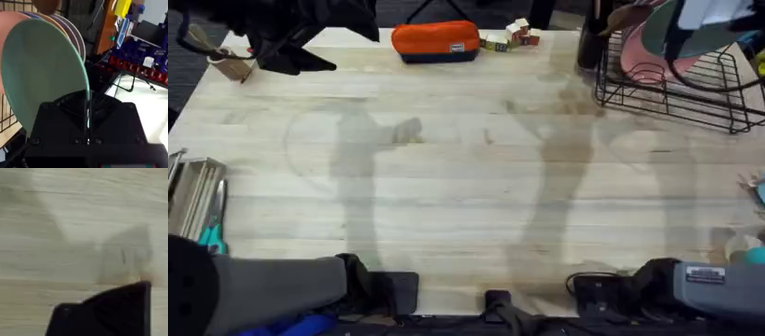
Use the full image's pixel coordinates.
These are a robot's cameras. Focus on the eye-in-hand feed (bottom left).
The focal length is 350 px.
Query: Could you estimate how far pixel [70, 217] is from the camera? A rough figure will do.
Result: 391 mm
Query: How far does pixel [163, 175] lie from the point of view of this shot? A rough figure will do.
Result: 421 mm
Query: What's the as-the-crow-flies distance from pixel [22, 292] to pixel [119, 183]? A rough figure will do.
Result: 162 mm
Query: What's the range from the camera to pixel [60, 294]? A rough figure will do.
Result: 396 mm
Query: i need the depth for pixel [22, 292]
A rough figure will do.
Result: 384 mm
